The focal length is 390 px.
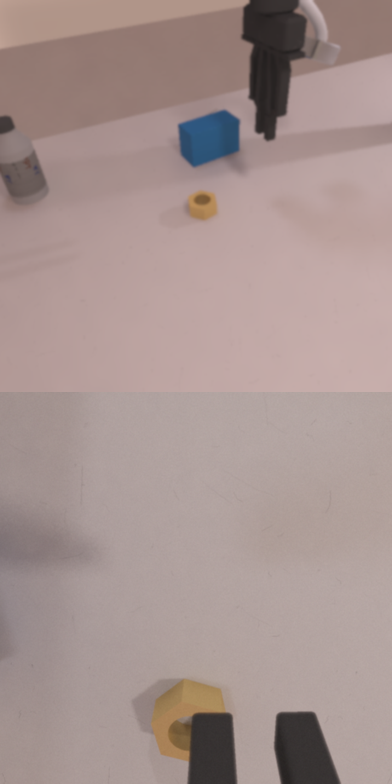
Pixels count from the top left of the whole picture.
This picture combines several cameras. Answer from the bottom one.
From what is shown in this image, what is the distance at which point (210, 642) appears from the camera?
0.708 ft

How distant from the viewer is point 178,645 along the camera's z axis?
21.7 cm

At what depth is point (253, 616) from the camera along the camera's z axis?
20.9 cm

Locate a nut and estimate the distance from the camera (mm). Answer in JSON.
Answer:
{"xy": [179, 706], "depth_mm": 208}

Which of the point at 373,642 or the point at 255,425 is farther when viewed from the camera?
the point at 373,642

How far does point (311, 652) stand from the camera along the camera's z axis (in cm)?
21.6

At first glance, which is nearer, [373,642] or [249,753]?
[373,642]

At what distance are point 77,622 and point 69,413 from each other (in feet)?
0.336

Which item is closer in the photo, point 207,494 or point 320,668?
point 207,494

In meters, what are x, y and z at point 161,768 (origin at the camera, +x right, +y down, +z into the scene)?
(-0.022, 0.115, 0.253)

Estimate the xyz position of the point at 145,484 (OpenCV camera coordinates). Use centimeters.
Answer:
(-2.3, -4.8, 18.5)

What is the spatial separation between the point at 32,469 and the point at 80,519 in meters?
0.029

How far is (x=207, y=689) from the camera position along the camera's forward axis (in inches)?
8.78

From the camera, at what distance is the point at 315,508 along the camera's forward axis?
185mm

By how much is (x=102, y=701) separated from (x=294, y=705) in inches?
4.42

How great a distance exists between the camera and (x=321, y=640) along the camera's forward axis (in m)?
0.213

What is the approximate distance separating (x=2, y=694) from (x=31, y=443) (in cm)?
14.1

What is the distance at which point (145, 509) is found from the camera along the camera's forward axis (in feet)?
0.620
